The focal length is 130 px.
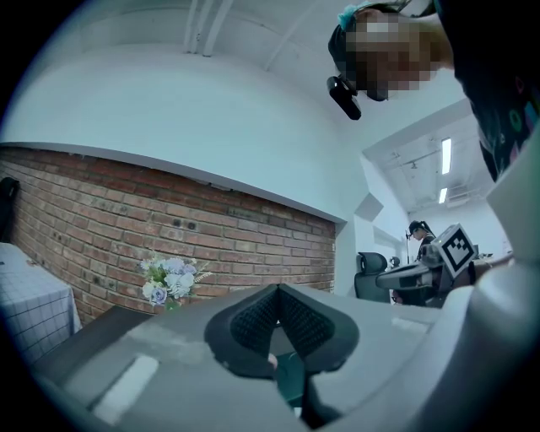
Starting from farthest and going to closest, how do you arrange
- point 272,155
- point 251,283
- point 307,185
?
point 307,185 > point 272,155 > point 251,283

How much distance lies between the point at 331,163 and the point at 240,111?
819mm

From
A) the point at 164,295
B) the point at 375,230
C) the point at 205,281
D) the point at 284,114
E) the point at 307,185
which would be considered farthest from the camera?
the point at 375,230

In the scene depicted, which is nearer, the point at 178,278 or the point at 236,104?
the point at 178,278

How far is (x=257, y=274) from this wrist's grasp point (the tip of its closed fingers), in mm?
584

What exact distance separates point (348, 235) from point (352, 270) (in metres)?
0.27

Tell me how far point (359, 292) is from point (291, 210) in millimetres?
662

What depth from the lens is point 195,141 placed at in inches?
18.66

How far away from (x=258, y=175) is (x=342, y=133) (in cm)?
129.7

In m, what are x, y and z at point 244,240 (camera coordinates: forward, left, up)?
(0.640, 0.145, -0.110)

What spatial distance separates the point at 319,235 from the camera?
0.92 metres

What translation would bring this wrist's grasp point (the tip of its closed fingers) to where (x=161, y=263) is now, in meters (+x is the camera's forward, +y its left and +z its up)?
(0.187, 0.340, -0.082)

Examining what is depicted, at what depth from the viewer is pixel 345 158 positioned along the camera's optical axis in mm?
1024

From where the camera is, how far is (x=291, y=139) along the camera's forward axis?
0.80 m

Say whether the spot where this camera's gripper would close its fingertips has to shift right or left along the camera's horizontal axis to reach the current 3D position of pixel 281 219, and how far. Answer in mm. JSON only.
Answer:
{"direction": "right", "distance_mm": 47}

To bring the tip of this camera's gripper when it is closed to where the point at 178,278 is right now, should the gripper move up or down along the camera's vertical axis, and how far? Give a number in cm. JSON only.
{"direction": "down", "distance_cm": 12.3}

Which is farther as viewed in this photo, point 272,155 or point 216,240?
point 272,155

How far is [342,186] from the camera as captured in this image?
39.80 inches

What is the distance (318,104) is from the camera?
1304 mm

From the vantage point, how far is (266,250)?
2.259 ft

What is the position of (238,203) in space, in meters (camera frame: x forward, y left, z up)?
(0.663, 0.182, 0.080)

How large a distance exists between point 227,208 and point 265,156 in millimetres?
348

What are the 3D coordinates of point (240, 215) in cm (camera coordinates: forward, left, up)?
(65.7, 16.6, 1.6)

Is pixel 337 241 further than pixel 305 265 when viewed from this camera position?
Yes

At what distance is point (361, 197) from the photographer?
0.85 m

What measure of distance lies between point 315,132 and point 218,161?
3.182ft

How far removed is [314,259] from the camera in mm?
847
